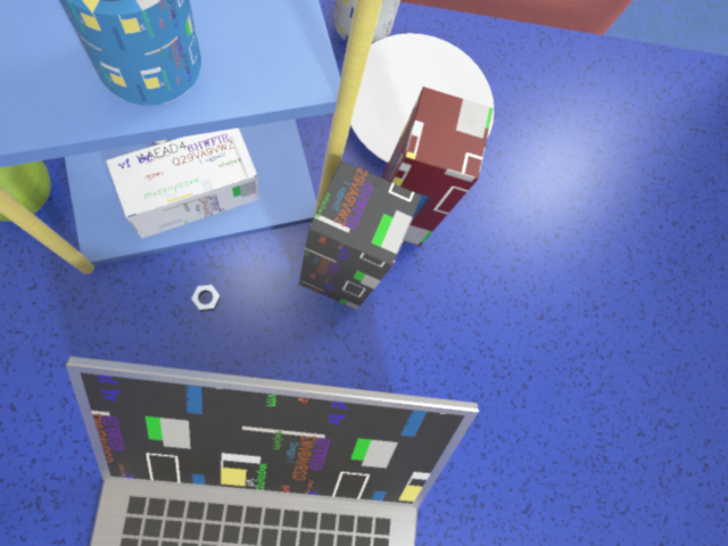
The camera depth at the nut located at (200, 292) is 0.618m.
The estimated depth of the point at (167, 480) from the camera is 0.555m.
The camera is separated from the box located at (183, 180) by 0.566m.
The point at (192, 196) has a depth from the camera of 0.564m.
